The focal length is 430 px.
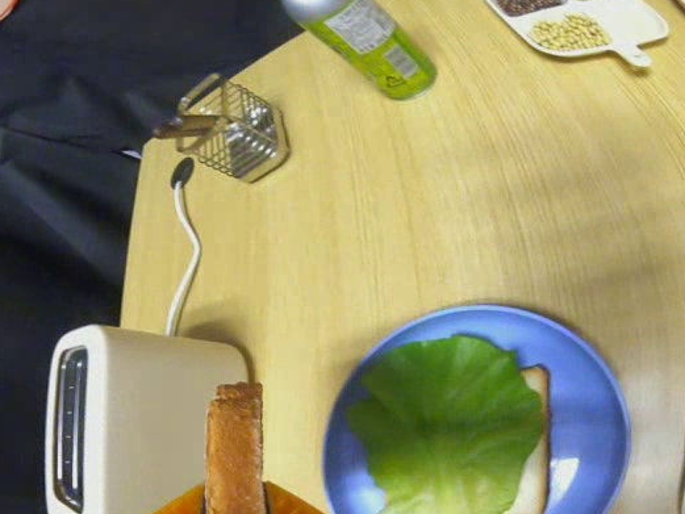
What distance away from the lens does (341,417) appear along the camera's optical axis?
29.0 centimetres

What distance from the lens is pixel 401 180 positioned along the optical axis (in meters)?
0.369

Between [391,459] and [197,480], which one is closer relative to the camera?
[391,459]

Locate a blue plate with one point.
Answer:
[600,441]

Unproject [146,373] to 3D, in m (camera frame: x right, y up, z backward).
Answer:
(-0.145, -0.100, -0.288)

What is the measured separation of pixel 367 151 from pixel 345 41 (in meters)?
0.128

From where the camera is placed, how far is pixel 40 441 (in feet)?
2.017

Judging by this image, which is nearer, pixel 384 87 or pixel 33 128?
pixel 384 87

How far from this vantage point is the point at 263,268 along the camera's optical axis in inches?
17.28

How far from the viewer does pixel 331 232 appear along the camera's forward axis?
0.400 m

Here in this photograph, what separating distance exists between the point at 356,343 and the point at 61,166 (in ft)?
2.902

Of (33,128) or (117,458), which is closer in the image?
(117,458)

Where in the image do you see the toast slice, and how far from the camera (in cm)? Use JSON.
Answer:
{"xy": [236, 467], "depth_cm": 10.0}

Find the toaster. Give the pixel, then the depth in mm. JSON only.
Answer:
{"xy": [133, 435], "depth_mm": 258}

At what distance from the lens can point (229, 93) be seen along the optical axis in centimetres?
45.1

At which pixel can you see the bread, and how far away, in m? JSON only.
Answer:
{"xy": [534, 480], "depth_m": 0.204}

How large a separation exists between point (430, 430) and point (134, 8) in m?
0.757

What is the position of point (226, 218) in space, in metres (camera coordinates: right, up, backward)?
(-0.137, 0.055, -0.506)

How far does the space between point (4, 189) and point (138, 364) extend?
810mm

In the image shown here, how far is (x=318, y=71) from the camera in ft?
1.614

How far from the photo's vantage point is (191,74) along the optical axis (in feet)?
2.538
